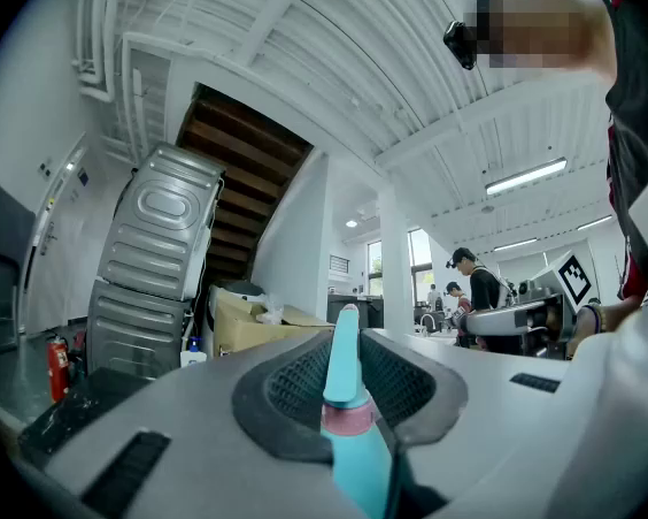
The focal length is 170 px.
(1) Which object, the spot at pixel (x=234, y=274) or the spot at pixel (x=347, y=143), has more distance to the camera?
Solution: The spot at pixel (x=234, y=274)
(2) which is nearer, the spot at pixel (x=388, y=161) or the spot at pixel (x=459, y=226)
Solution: The spot at pixel (x=388, y=161)
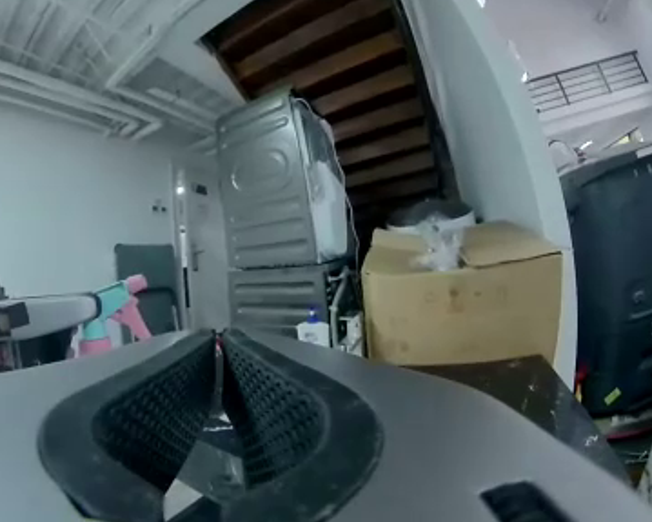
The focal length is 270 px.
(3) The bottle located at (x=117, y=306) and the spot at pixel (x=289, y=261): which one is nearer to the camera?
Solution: The bottle located at (x=117, y=306)
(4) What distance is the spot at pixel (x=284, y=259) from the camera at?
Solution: 1.24 m
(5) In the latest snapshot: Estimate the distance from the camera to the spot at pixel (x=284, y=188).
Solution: 1.20 m
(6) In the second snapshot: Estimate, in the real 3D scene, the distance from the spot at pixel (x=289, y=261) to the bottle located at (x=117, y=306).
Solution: 1.03 m
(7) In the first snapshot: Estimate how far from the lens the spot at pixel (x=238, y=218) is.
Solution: 2.06 m
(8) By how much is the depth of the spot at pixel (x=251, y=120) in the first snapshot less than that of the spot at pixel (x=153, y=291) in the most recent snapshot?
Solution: 0.81 m
